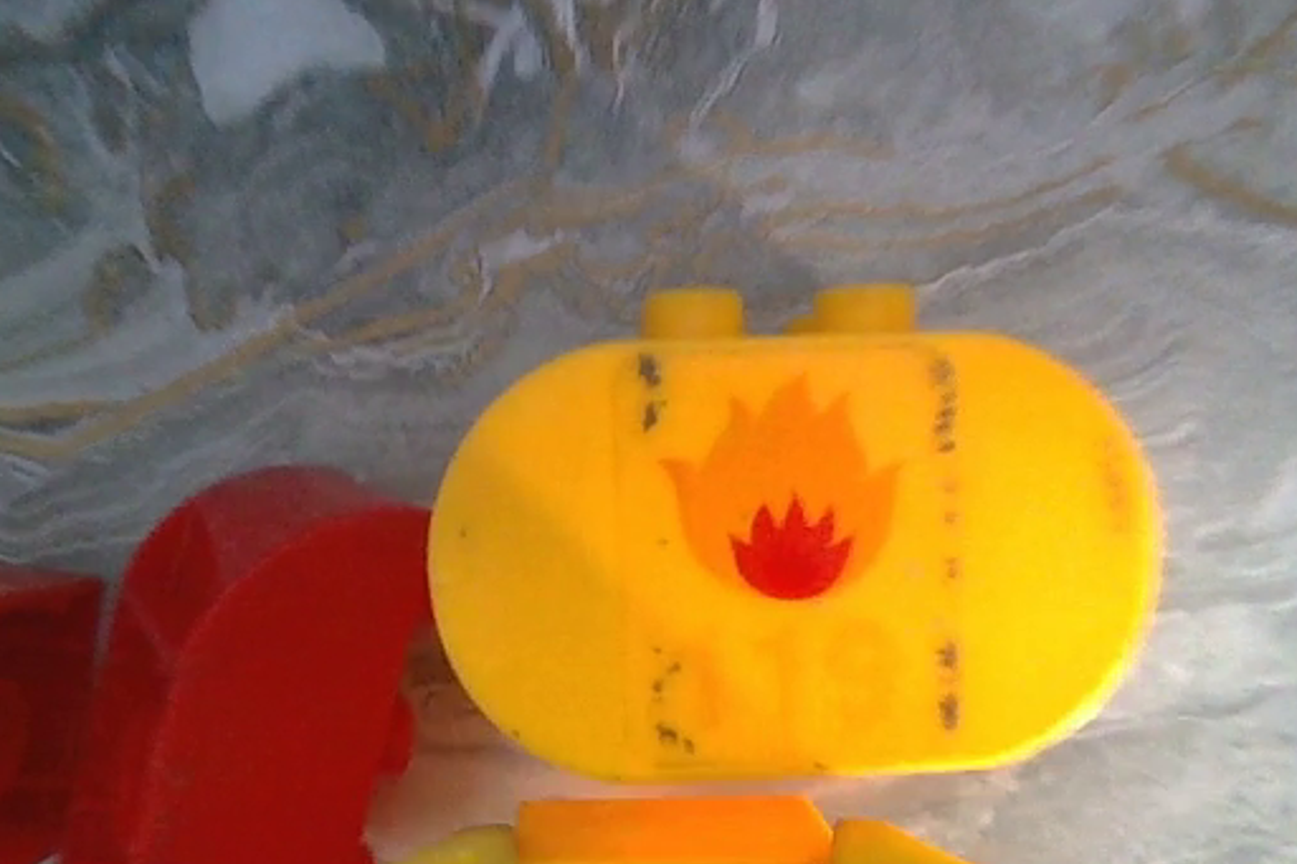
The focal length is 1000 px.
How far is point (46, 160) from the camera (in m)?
0.113
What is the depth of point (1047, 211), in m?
0.116
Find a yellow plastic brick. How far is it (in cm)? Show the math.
Location: (847, 548)
Edges: (431, 543), (1158, 522)
Size in pixels = √((1158 - 431)² + (543 - 522)²) = 727 px
Actual size ≈ 6.3 cm
Distance from the camera = focal length · actual size / size in pixels = 1000 · 6.3 / 727 = 8.7 cm
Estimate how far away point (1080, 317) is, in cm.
11.7
